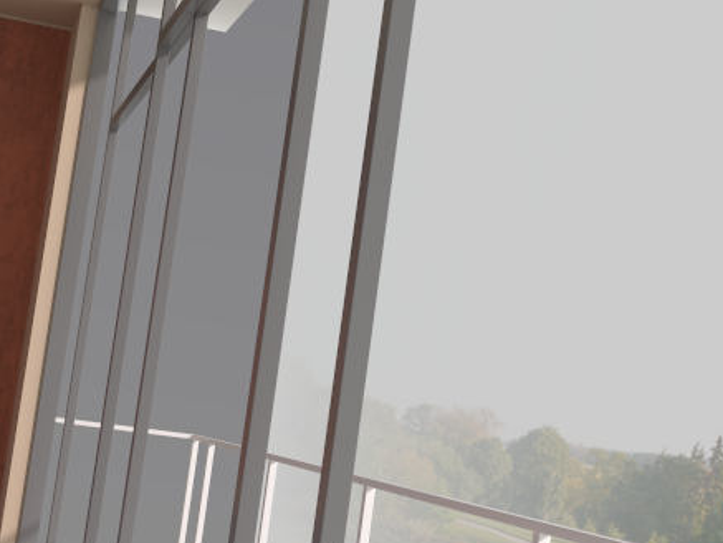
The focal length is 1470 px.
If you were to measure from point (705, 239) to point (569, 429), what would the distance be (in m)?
3.71

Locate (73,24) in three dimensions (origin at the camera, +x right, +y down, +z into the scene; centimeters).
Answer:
(-154, -132, 790)

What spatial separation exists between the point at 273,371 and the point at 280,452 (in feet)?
75.5

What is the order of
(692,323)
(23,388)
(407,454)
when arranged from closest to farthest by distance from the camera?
(23,388), (692,323), (407,454)

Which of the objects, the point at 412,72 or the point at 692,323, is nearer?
the point at 692,323

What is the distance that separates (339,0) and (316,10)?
78.6 ft

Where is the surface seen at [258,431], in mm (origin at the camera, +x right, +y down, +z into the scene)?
(-178, 278, 2559)

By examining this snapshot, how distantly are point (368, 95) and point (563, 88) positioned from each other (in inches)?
139

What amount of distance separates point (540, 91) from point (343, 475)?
22747 mm

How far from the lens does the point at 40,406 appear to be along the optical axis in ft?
23.7

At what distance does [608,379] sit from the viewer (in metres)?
23.3

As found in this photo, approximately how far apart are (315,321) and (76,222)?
18.2 m

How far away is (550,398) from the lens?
23.6m

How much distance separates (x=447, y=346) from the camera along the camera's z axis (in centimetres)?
2444

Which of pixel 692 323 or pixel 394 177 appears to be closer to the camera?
pixel 692 323

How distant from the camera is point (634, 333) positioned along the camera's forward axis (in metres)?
23.2

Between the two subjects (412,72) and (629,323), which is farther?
(412,72)

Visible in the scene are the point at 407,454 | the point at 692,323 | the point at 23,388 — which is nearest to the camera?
the point at 23,388

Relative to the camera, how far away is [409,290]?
81.6 feet

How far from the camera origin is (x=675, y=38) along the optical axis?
932 inches

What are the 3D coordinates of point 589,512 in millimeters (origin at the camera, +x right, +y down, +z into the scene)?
(3614, 3808, 23082)

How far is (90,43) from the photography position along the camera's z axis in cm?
744

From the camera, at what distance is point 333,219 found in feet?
84.1
